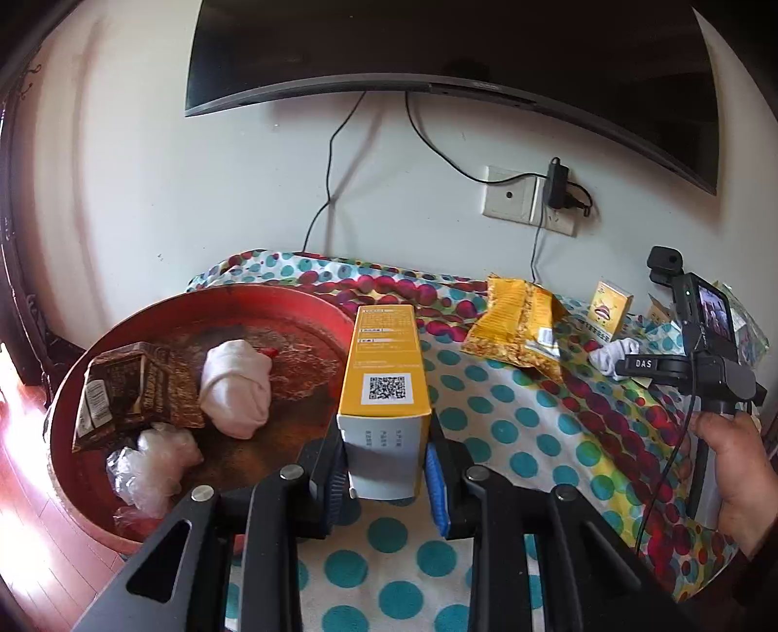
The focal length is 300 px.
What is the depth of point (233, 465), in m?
0.180
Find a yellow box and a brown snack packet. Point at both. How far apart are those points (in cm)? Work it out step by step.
Yellow box: pixel (384, 409), depth ≈ 9.4 cm
Brown snack packet: pixel (514, 332), depth ≈ 30.9 cm
Offset in the image plane ≈ 14.6 cm
Depth offset = 30.9 − 9.4 = 21.5 cm
Total distance = √(offset in the image plane² + depth offset²) = √(14.6² + 21.5²) = 26.0 cm
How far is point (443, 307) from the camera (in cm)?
40.2
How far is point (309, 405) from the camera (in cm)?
23.7
